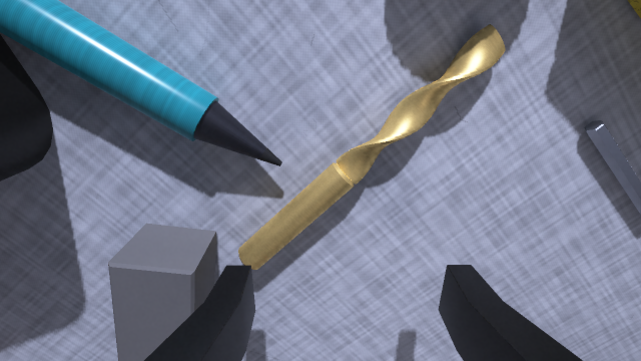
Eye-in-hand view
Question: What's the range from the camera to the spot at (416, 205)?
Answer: About 13.0 centimetres from the camera.

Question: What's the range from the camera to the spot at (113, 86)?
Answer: About 9.6 centimetres from the camera.

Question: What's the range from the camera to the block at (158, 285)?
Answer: About 10.7 centimetres from the camera.

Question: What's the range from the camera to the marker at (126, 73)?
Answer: About 9.5 centimetres from the camera.

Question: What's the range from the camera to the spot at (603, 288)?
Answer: About 14.8 centimetres from the camera.

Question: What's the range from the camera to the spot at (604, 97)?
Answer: About 11.7 centimetres from the camera.

